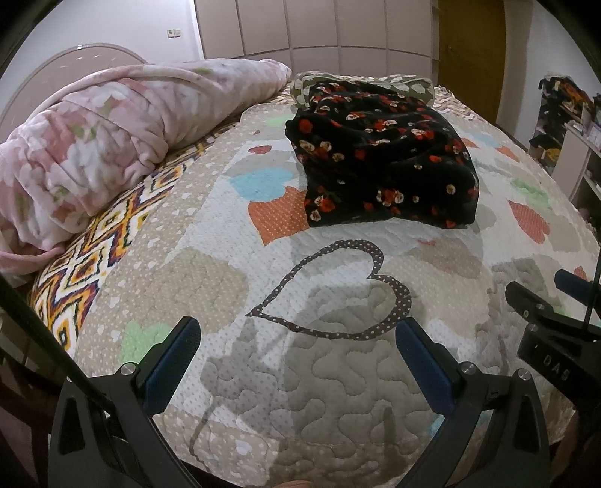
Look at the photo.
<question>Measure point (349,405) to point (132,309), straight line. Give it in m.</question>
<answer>about 0.21 m</answer>
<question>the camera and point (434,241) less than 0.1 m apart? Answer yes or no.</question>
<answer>no</answer>
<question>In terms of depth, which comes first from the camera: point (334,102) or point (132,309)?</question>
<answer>point (132,309)</answer>
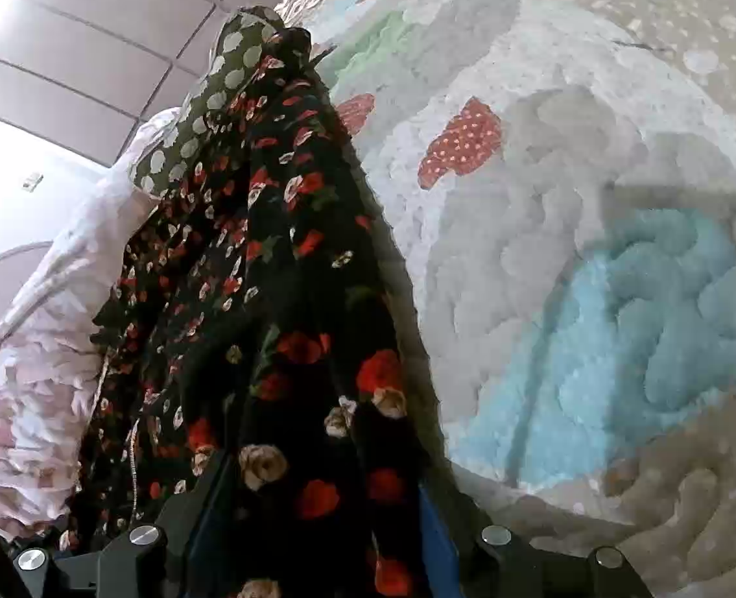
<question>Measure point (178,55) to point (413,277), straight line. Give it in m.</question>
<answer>about 2.33 m</answer>
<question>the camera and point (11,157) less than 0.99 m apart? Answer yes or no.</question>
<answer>no</answer>
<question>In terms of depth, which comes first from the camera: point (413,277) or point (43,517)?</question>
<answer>point (413,277)</answer>
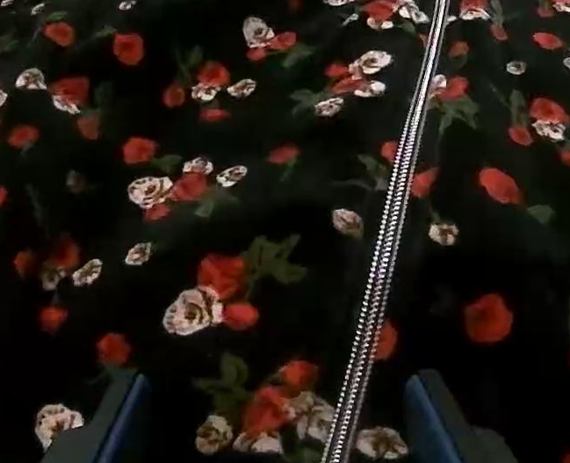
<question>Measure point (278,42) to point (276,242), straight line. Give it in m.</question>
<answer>about 0.10 m</answer>
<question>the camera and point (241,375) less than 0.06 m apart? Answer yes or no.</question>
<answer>no</answer>
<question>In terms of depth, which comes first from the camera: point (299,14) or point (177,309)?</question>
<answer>point (177,309)</answer>
